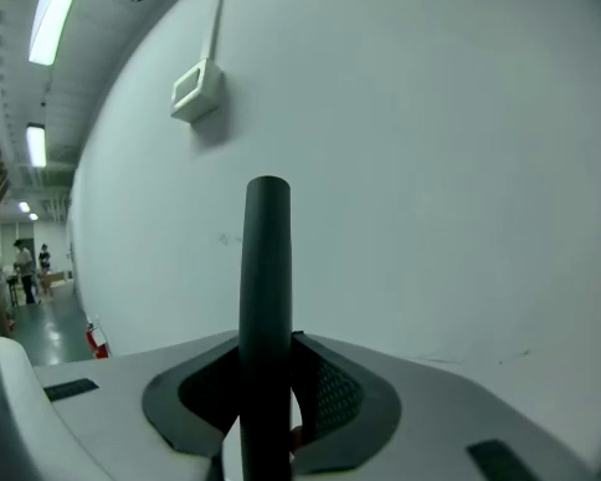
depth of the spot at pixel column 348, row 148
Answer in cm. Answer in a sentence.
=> The depth of the spot at pixel column 348, row 148 is 18.7 cm.
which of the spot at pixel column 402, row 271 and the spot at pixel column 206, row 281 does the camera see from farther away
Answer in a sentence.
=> In this photo, of the spot at pixel column 402, row 271 and the spot at pixel column 206, row 281, the more distant one is the spot at pixel column 206, row 281.
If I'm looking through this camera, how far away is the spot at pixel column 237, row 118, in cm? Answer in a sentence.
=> The spot at pixel column 237, row 118 sits 24.0 cm from the camera.
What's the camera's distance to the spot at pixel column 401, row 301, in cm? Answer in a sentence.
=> The spot at pixel column 401, row 301 is at a depth of 17.8 cm.
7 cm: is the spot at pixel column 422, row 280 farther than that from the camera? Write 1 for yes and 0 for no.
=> 1
